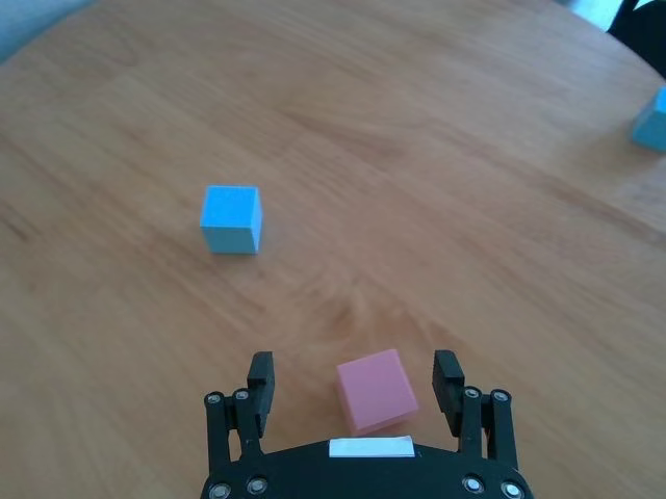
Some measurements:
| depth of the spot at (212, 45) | 37.1 cm. |
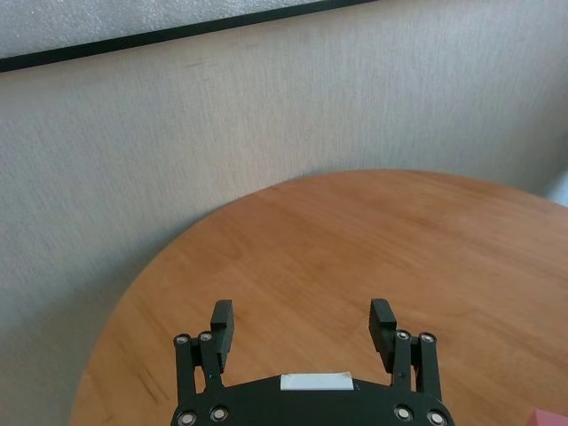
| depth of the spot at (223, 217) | 51.1 cm. |
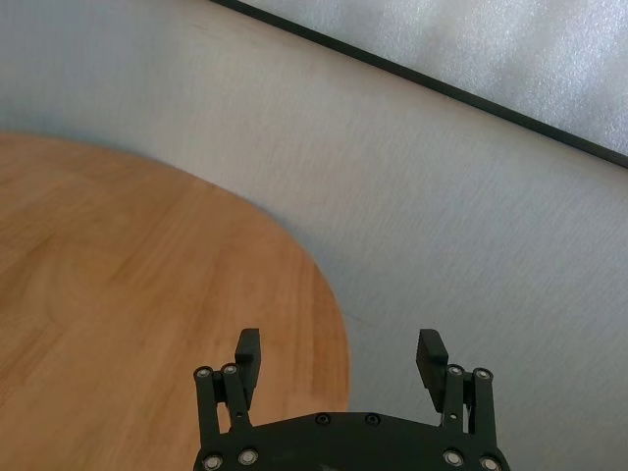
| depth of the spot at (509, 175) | 48.2 cm. |
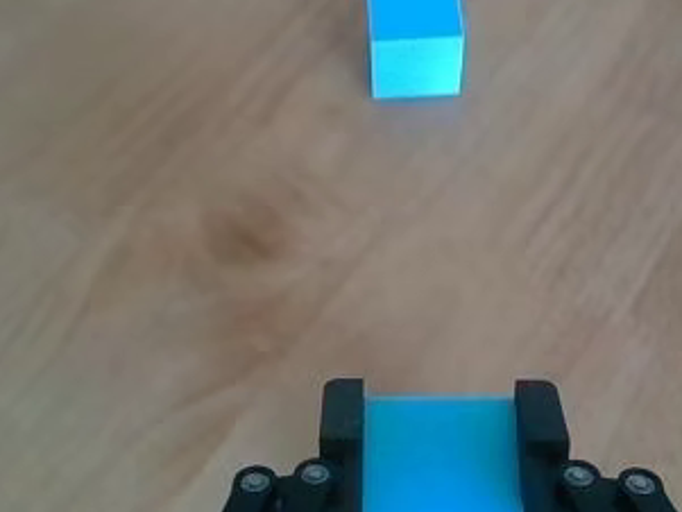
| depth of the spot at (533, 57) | 30.9 cm. |
